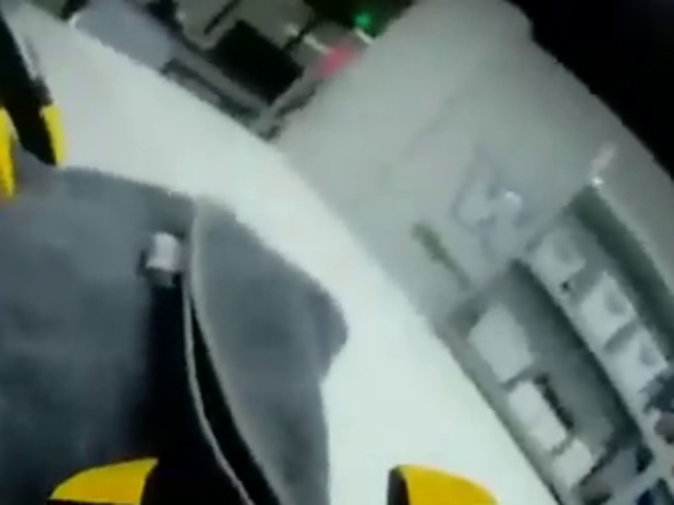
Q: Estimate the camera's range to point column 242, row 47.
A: 323.7 centimeters
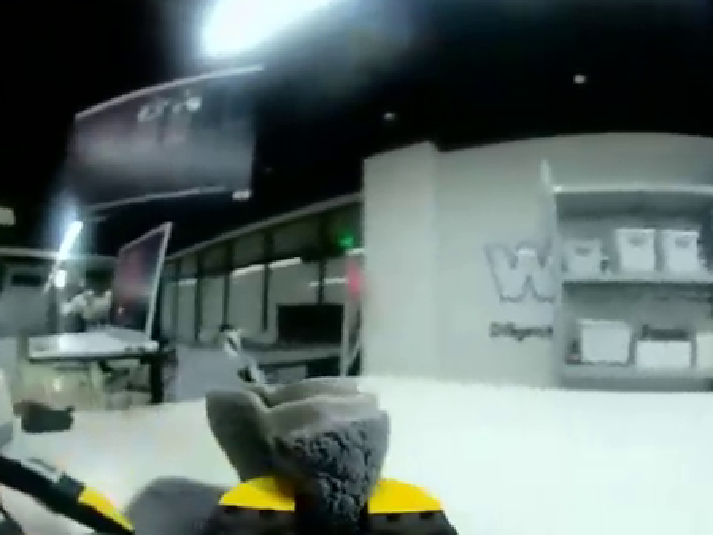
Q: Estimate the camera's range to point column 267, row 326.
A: 439.0 centimeters
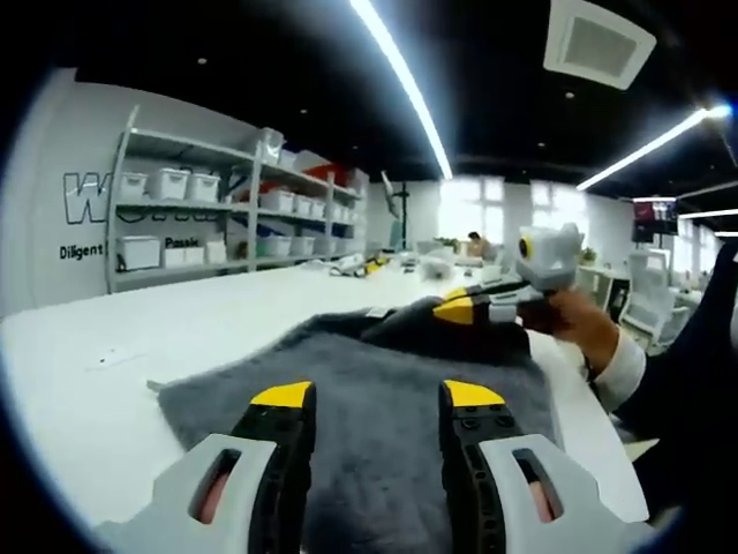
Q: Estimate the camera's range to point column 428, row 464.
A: 13.1 centimeters
